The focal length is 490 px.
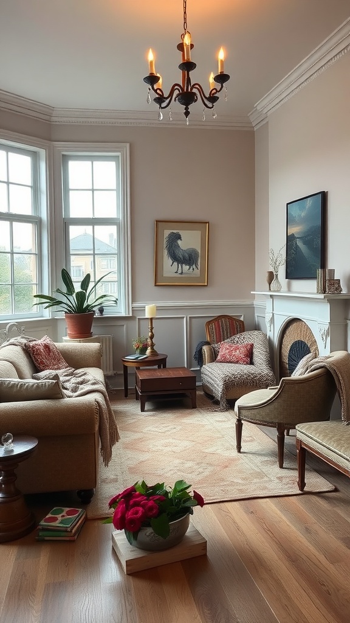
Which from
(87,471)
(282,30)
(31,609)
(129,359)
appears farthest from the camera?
(129,359)

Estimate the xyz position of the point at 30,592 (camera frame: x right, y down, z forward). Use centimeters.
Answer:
(-61, 119, 209)

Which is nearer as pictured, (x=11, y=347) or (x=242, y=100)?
(x=11, y=347)

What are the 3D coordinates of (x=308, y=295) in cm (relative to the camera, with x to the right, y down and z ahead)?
(115, -14, 426)

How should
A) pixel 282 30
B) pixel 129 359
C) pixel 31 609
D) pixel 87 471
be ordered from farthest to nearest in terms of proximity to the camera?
pixel 129 359 → pixel 282 30 → pixel 87 471 → pixel 31 609

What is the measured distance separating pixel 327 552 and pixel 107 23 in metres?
3.85

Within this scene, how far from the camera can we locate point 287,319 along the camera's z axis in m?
4.96

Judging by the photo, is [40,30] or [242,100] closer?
[40,30]

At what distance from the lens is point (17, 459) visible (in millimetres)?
2438

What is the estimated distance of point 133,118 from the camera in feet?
18.9

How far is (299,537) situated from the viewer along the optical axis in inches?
97.9

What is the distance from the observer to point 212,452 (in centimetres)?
372

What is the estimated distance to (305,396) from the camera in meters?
3.26

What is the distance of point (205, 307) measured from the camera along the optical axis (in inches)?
238

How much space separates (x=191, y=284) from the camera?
6004mm

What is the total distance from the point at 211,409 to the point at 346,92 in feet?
10.1

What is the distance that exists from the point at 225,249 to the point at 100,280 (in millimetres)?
1591

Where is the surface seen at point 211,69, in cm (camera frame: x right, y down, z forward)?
(34, -229, 465)

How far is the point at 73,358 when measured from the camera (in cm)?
478

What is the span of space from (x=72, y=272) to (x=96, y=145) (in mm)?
1503

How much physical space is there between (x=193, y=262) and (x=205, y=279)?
0.25 m

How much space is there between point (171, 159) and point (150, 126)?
44 centimetres

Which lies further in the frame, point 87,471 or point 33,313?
point 33,313
